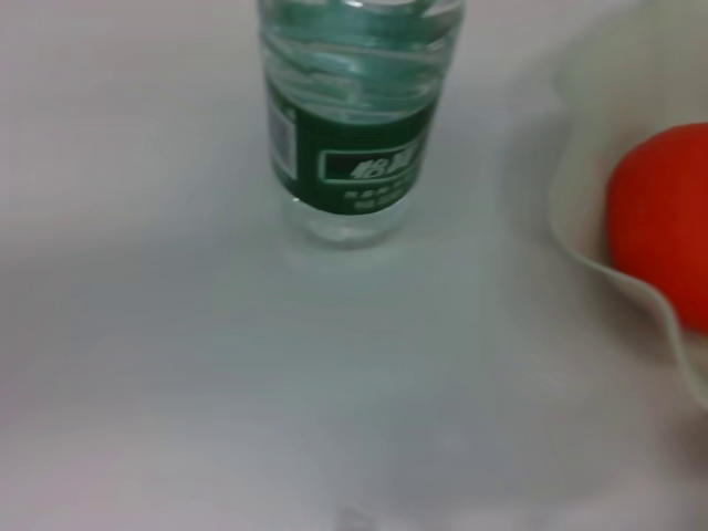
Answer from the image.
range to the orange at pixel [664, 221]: 24 centimeters.
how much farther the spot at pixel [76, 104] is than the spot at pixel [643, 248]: 5 centimeters.
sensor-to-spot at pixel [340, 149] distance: 21 centimeters.
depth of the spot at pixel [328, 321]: 26 centimeters.
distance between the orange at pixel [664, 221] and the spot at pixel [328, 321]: 13 centimeters.
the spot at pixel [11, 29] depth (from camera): 31 centimeters.
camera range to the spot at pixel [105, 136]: 29 centimeters.
